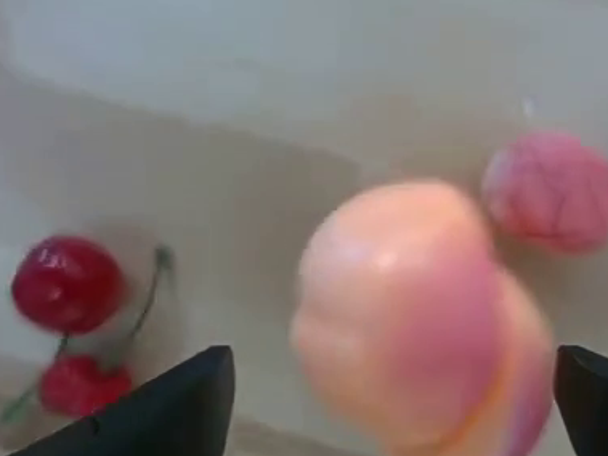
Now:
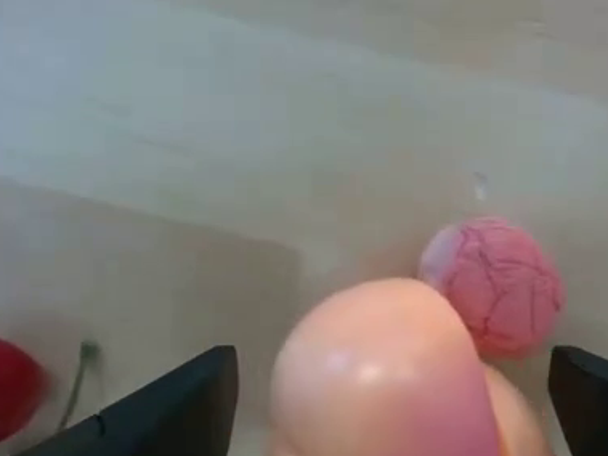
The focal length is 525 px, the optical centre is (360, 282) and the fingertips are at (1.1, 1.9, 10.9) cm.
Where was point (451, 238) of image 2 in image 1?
[511, 150]
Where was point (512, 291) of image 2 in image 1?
[572, 196]
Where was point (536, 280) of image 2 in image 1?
[594, 185]
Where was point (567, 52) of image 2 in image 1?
out of view
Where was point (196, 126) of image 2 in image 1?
[265, 46]
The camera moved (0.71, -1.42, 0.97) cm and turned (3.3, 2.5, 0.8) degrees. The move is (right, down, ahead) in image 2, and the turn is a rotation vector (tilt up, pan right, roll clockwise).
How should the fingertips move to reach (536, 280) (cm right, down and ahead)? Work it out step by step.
In image 1: (594, 185)
Lens distortion: small
Without the rotation = (594, 185) rotated by (-3.3, -2.5, -0.8) degrees = (564, 214)
Disparity in y = 214 - 280 = -66 px
Pixels from centre = 214 - 282 = -68 px
Depth = (focal length * move down - pixels from centre * move ahead) / disparity = (525 * (-1.42) - (-68) * 0.97) / (-66) = (-745.5 - (-65.96)) / (-66) = -679.54 / (-66) = 10.3 cm
Right of the camera = (x - centre x) * depth / focal length = (536 - 360) * 10.3 / 525 = 3.5 cm
Down from the camera = (y - centre y) * depth / focal length = (280 - 282) * 10.3 / 525 = 0.0 cm
From the fingertips = (right, down, depth) - fingertips = (3.5, 0.0, 10.3) - (1.1, 1.9, 10.9) = (2.4, -1.9, -0.6) cm
Would closing now pinch that exact spot? no
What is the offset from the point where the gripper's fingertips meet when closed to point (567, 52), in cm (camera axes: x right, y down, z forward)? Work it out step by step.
In image 1: out of view, so can't triangulate
Estimated depth ≈ 10.6 cm
Right of the camera = (x - centre x) * depth / focal length = (567 - 360) * 10.6 / 525 = 4.2 cm
Down from the camera = (y - centre y) * depth / focal length = (52 - 282) * 10.6 / 525 = -4.6 cm
From the fingertips = (right, down, depth) - fingertips = (4.2, -4.6, 10.6) - (1.1, 1.9, 10.9) = (3.1, -6.5, -0.3) cm
Would closing now pinch that exact spot? no
